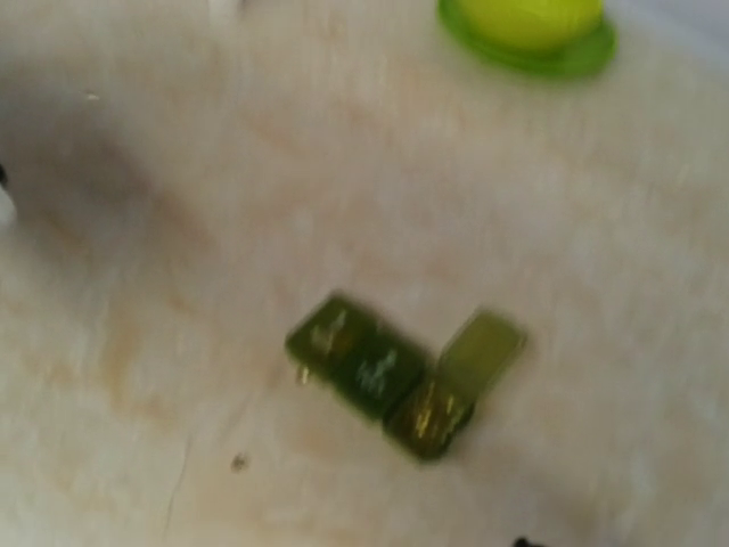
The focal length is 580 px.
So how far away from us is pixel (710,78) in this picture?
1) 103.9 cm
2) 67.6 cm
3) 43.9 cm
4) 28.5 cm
3
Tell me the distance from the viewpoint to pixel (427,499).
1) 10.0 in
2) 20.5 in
1
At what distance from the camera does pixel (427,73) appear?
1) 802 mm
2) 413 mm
2
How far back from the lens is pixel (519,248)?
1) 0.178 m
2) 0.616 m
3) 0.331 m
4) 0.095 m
3
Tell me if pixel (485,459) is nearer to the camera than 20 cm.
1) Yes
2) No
2
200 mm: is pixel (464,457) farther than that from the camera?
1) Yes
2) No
1
